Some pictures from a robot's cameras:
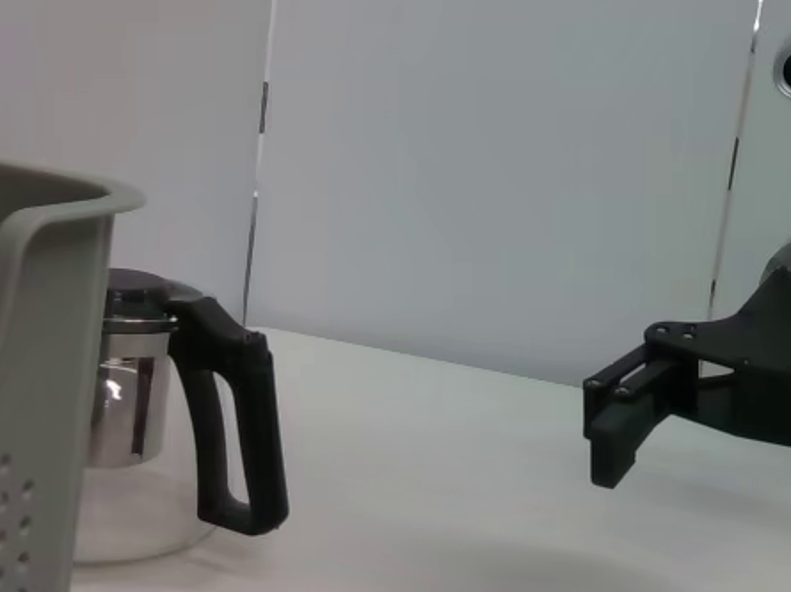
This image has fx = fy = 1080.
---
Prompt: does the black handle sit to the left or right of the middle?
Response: left

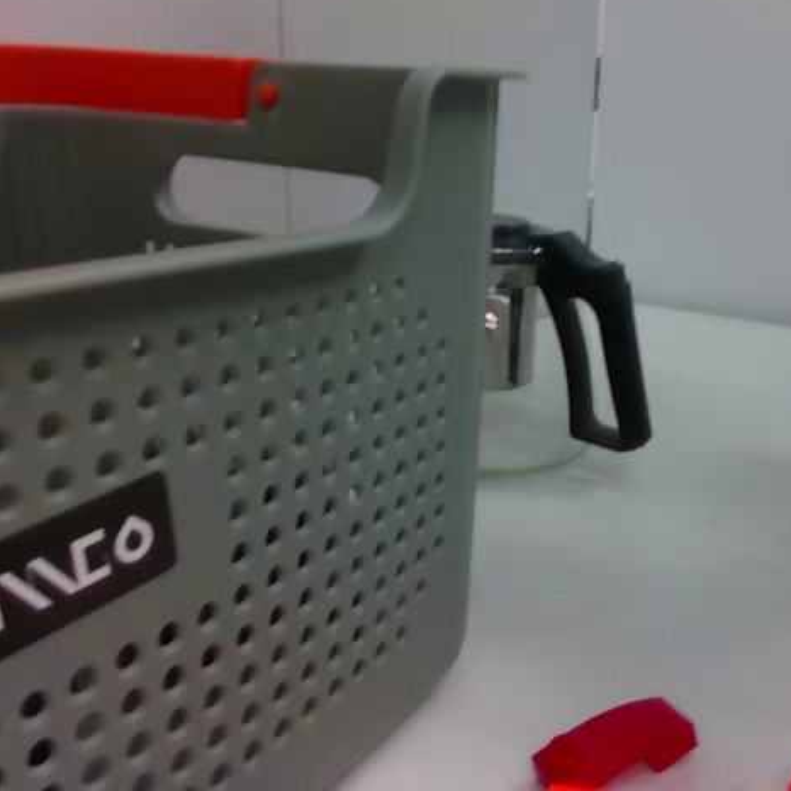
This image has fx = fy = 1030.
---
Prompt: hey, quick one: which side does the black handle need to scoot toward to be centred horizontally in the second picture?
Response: left

